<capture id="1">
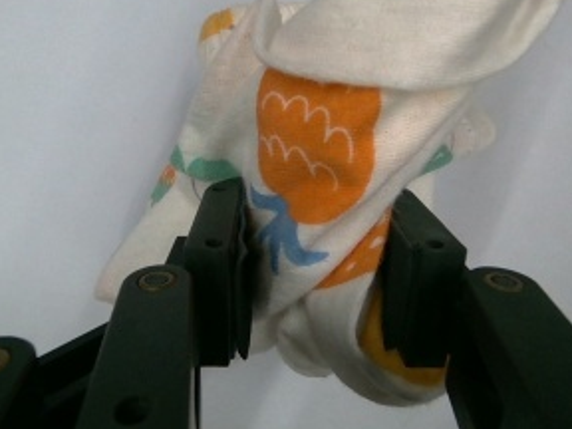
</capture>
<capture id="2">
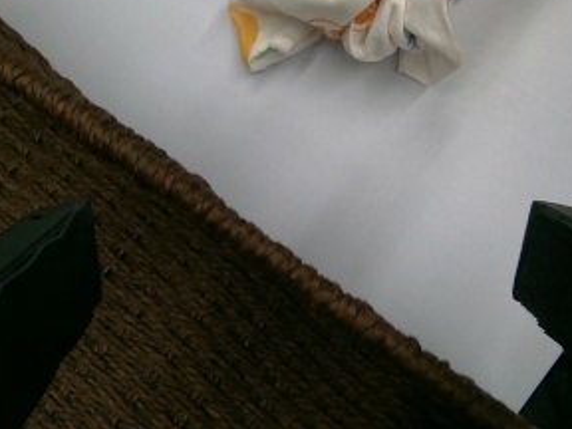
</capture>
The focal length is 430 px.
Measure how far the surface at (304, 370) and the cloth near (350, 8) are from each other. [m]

0.164 m

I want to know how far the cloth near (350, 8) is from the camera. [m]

0.186 m

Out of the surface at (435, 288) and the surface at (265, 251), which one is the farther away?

the surface at (435, 288)

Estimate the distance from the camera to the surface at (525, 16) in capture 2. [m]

0.232 m

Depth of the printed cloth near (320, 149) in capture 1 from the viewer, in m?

0.074 m

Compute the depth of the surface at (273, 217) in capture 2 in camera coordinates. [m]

0.216 m

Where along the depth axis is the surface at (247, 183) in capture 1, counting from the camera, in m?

0.097 m

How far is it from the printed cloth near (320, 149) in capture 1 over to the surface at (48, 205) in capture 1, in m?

0.133 m

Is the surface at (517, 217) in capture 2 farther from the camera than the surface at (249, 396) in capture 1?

yep

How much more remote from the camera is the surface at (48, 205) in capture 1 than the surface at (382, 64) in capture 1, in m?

0.099 m

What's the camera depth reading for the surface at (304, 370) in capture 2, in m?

0.201 m

